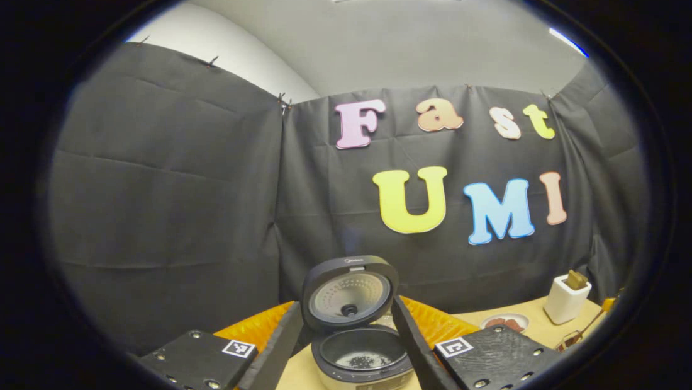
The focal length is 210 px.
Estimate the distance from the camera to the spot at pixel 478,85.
90.7 cm.

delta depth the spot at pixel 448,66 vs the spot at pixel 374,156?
98.0 cm.

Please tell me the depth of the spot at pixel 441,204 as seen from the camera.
81.5 cm.

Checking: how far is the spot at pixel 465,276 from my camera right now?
72.6 cm.

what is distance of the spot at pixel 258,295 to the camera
81.4 cm.

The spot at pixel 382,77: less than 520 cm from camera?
Yes.

